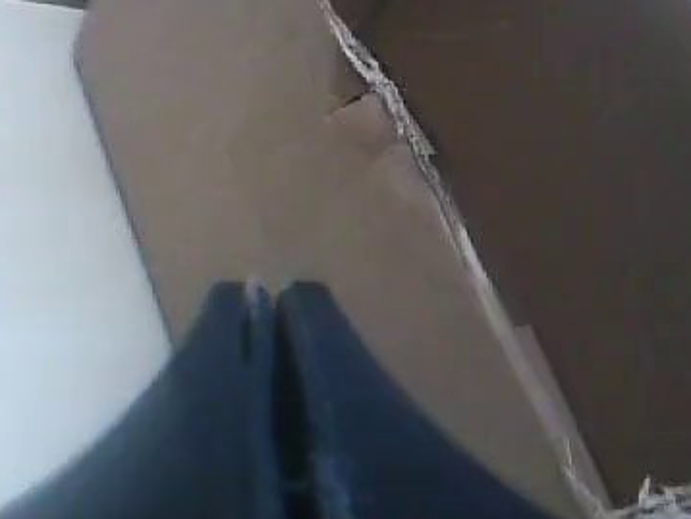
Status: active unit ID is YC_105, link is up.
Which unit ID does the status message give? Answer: YC_105
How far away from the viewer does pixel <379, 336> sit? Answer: 328 mm
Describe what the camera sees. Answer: A close, slightly blurry view shows brown cardboard with a rough, torn edge running diagonally across it. A darker brown area lies to the right of that edge, and a plain white surface is on the left. The two dark fingers of the gripper reach in from the bottom.
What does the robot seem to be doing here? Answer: It seems to be holding its gripper over a piece of cardboard, perhaps to handle it, though the exact task isn't clear.
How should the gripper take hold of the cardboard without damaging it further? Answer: Grip a sound part of the cardboard gently and keep away from the torn, frayed edge.
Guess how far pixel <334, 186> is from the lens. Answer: 333 mm
